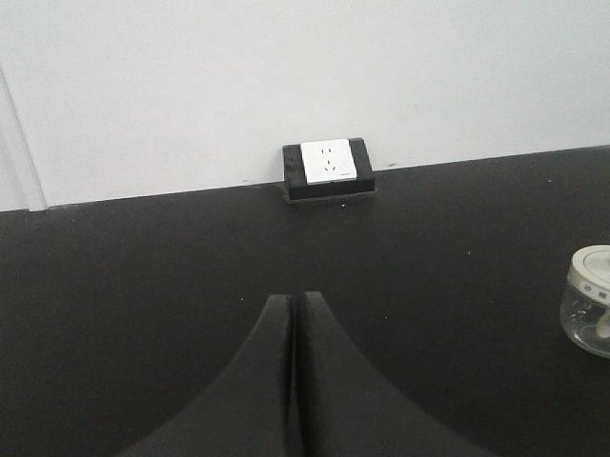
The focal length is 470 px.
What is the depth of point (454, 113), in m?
0.843
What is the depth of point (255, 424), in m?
0.064
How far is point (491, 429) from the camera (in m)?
0.368
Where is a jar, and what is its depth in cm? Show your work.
Position in the image: (585, 304)
Edge pixels: (585, 248), (585, 348)
Apparent span = 348 − 248 = 100 px
Physical span ≈ 9.1 cm
Distance = focal length × physical span / apparent span = 470 × 9.1 / 100 = 42.8 cm
